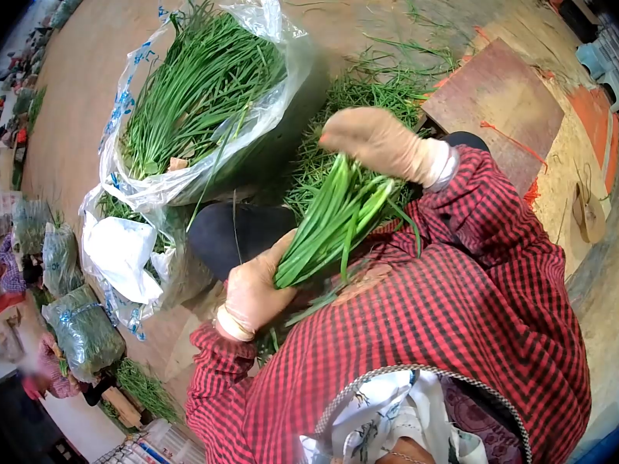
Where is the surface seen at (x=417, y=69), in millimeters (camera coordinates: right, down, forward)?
(390, -602, 653)

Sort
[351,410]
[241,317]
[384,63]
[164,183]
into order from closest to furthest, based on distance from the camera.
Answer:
[351,410] → [241,317] → [164,183] → [384,63]

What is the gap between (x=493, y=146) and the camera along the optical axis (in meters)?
0.385

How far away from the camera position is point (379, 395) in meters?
0.162

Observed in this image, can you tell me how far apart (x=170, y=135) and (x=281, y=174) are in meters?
0.339

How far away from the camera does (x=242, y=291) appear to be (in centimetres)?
29.0

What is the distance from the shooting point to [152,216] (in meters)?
0.494

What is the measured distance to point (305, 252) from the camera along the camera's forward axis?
0.294 meters

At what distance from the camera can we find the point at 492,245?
8.30 inches

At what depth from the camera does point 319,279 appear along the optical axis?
0.400 m

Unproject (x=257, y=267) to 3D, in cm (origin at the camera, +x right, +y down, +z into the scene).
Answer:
(-6.6, 4.5, 29.4)

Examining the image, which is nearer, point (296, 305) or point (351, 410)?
point (351, 410)

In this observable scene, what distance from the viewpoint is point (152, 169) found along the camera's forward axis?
41.4 centimetres

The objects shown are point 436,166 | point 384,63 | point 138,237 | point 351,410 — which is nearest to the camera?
point 351,410

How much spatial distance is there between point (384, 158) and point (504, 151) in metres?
0.403

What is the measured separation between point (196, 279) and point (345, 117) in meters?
0.732

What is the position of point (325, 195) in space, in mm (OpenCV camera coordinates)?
(20, -44, 291)

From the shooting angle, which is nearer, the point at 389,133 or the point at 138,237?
the point at 389,133

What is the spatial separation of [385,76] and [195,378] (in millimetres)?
979

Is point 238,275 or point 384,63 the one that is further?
point 384,63

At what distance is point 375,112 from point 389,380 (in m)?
0.271

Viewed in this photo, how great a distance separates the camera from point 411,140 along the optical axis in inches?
9.01

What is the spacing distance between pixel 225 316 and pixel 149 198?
30.3cm
